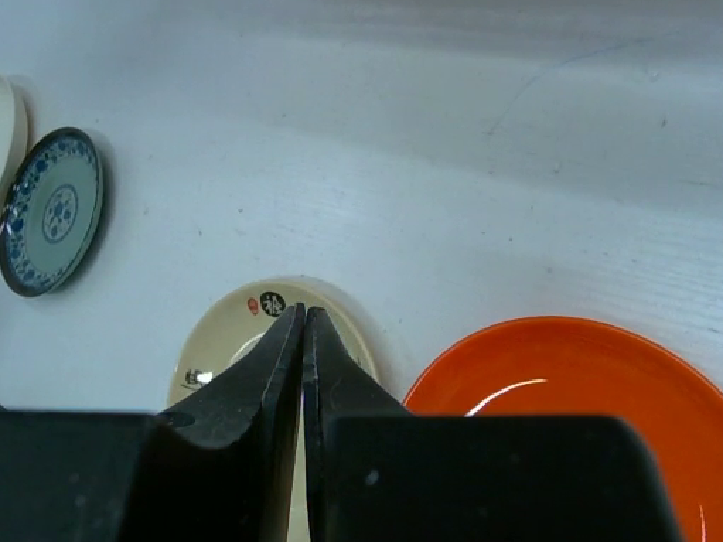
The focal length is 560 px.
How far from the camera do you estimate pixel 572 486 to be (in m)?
0.033

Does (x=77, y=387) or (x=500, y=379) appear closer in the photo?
(x=500, y=379)

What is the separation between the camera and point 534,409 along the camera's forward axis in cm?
24.6

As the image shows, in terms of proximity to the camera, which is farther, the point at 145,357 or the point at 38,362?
the point at 38,362

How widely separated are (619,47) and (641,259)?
0.101m

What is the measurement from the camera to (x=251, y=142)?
1.212 feet

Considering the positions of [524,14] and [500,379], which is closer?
[500,379]

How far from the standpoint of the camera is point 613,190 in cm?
25.0

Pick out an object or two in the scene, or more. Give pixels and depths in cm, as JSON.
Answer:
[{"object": "orange-red plate", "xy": [569, 391], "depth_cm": 24.0}, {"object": "cream-gold plate", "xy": [231, 334], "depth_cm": 33.8}]

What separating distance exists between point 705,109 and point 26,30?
65.4cm

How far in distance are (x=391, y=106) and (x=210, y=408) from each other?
26.9 cm

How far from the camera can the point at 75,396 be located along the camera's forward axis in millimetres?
417

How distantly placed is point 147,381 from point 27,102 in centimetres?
36.4

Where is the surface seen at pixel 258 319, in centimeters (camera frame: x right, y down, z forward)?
(-6.2, 2.9, 33.2)

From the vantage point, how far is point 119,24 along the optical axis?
486 millimetres

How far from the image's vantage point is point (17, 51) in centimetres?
58.6

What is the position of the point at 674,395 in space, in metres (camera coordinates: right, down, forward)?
(0.118, 0.047, 0.216)

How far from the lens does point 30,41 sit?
0.575m
